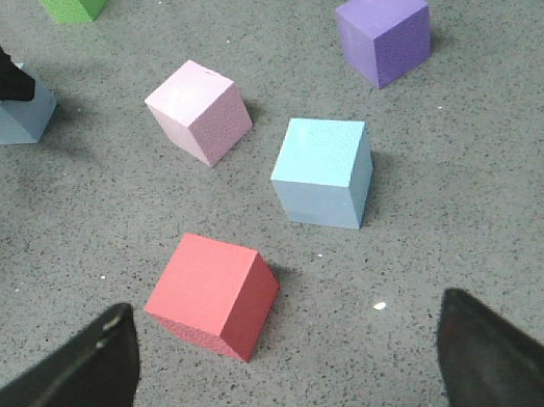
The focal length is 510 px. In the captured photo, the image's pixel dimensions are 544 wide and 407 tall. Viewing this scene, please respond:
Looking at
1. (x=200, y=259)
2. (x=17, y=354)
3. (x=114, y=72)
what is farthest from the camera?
(x=114, y=72)

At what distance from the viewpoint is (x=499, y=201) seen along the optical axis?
1.265 feet

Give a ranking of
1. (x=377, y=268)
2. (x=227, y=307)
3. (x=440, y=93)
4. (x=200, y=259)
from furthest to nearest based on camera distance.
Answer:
(x=440, y=93) > (x=377, y=268) > (x=200, y=259) > (x=227, y=307)

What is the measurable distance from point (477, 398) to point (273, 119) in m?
0.415

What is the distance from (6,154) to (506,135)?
0.502 meters

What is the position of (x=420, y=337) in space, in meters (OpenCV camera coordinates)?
(0.100, 0.091, 0.347)

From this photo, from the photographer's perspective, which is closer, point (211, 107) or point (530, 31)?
point (211, 107)

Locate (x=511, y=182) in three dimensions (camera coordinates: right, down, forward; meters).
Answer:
(0.184, -0.016, 0.392)

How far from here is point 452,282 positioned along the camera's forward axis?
0.361 m

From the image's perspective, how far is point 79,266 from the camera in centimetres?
45.6

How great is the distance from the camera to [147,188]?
1.596ft

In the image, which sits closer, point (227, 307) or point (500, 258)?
point (227, 307)

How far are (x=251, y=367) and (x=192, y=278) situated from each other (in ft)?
0.256

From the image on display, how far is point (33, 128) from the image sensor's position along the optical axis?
557 mm

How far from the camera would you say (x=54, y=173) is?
0.530 meters

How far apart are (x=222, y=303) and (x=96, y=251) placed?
0.180 m

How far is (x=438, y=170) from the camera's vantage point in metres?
0.414

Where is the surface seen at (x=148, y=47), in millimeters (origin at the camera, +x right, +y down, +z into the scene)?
(-146, -185, 608)

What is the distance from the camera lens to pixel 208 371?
1.224 feet

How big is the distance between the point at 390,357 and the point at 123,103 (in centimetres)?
39.0

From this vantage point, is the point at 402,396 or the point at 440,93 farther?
the point at 440,93

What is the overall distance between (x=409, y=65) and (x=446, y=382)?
1.345 ft

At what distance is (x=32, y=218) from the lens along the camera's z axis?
1.651 ft
